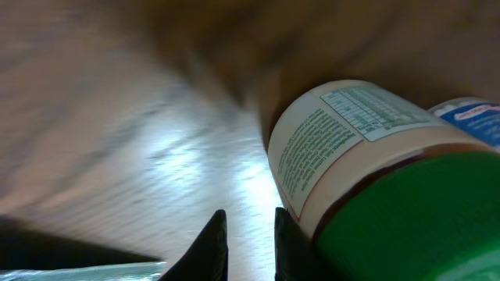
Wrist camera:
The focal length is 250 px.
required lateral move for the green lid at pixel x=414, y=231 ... right
